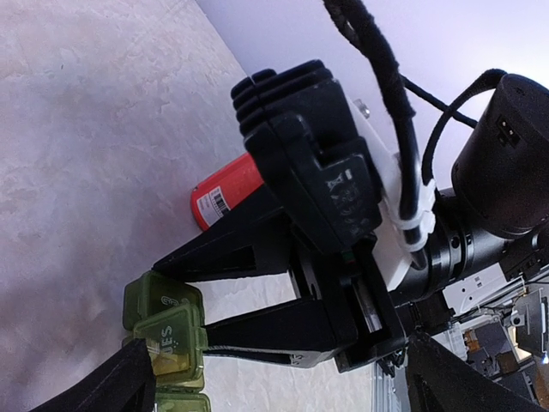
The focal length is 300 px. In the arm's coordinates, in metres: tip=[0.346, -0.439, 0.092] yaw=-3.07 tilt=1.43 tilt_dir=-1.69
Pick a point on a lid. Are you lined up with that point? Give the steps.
Lid: at (172, 332)
Going straight down, the gripper lands at: (144, 383)
Gap right in the image ≈ -0.019 m (as if seen from straight overhead; perspective puts the point's pixel right of the landing spot)
Gap up in the image ≈ 0.011 m
Image right, in the arm's axes = (cos(yaw), sin(yaw)) = (cos(-3.07), sin(-3.07)) = (-0.997, -0.072)
Image up, in the arm's axes = (-sin(yaw), cos(yaw)) = (0.072, -0.997)
Move = gap right × image right + gap up × image up = -0.019 × (-0.997, -0.072) + 0.011 × (0.072, -0.997) = (0.020, -0.010) m
Target = tip + move = (0.346, -0.439) + (0.020, -0.010) = (0.366, -0.449) m
Distance to move = √(0.020² + (-0.010)²) = 0.022 m
Lined up (within 0.02 m)? 0.022 ≥ 0.02, so no
